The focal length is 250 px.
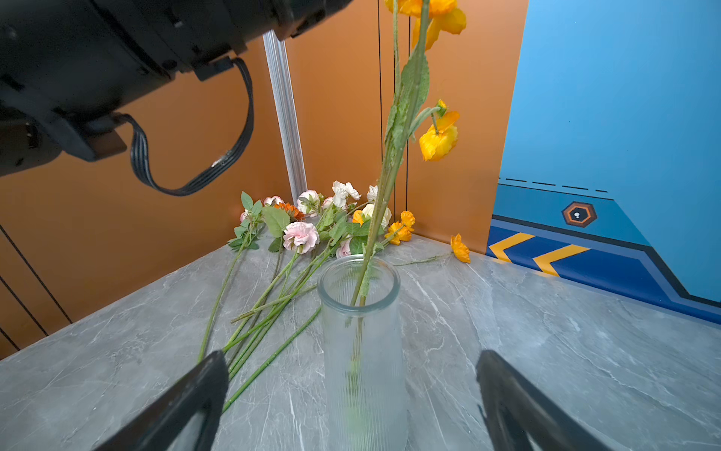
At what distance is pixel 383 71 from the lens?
579 mm

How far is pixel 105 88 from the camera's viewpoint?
10.1 centimetres

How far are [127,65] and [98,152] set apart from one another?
49mm

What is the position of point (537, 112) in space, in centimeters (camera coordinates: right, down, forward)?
(32.1, -17.0, 43.6)

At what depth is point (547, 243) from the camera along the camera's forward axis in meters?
0.498

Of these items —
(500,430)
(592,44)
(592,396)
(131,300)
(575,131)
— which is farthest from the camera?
(131,300)

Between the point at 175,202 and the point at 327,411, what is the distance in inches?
22.79

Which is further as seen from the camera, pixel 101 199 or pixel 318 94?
pixel 318 94

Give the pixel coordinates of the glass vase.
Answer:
(360, 332)

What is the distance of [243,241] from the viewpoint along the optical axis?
0.670 metres

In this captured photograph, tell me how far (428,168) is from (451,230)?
154 millimetres

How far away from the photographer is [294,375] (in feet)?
1.157

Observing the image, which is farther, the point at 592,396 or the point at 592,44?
the point at 592,44

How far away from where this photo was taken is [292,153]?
2.804ft

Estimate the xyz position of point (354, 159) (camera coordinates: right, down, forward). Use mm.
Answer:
(7, -157, 728)

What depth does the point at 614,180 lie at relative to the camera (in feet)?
1.338

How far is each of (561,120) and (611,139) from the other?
0.072 m

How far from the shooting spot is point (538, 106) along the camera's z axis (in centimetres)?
43.2
